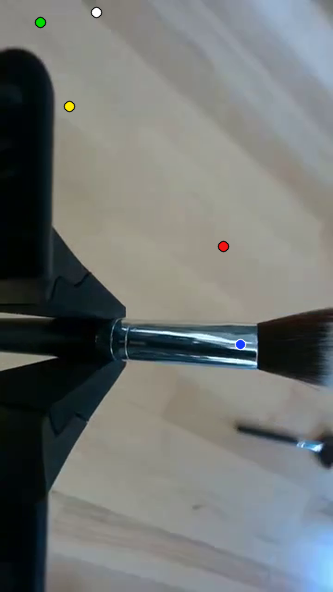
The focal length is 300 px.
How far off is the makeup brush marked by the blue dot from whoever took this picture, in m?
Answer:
About 0.079m from the camera.
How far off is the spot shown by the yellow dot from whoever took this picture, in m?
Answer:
About 0.252m from the camera.
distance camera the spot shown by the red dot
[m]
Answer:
About 0.309m from the camera.
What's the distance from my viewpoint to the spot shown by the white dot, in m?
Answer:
Roughly 0.256m from the viewpoint.
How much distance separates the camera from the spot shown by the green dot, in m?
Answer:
That's 0.241m.
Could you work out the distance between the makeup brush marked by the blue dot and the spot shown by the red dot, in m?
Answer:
Just about 0.243m.
